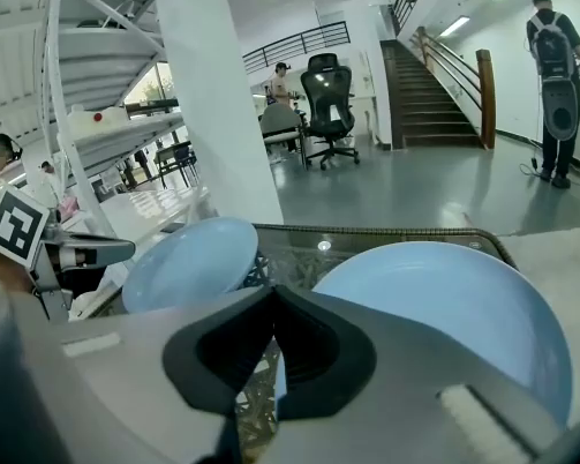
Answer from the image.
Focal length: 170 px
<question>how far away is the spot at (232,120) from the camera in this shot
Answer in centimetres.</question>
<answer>56.7 centimetres</answer>
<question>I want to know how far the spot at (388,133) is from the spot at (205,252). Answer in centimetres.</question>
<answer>244.9 centimetres</answer>
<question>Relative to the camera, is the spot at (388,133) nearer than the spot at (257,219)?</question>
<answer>No</answer>
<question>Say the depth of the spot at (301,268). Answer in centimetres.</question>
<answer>27.3 centimetres</answer>
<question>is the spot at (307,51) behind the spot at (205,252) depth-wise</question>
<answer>Yes</answer>
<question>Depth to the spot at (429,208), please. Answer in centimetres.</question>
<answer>88.7 centimetres</answer>
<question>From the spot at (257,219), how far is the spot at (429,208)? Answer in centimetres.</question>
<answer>99.2 centimetres</answer>
